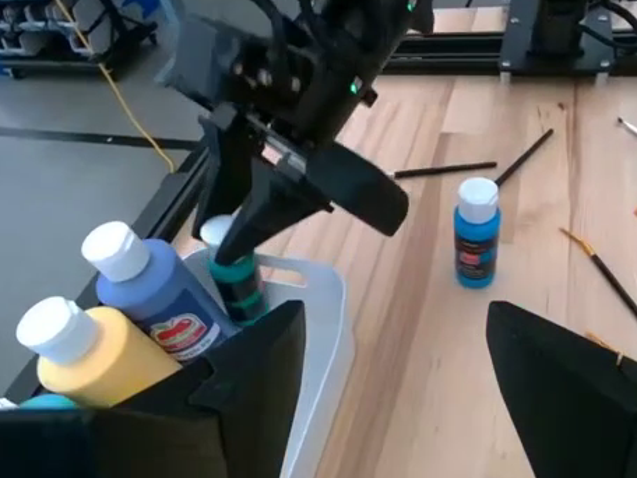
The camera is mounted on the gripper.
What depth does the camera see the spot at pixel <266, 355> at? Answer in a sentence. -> From the lens, the spot at pixel <266, 355> is about 7.8 centimeters away.
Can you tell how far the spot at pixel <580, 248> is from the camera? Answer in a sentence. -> The distance between the camera and the spot at pixel <580, 248> comes out to 36.6 centimeters.
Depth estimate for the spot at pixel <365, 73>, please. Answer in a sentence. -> The scene depth at the spot at pixel <365, 73> is 26.9 centimeters.
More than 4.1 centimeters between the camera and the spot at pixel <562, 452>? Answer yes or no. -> Yes
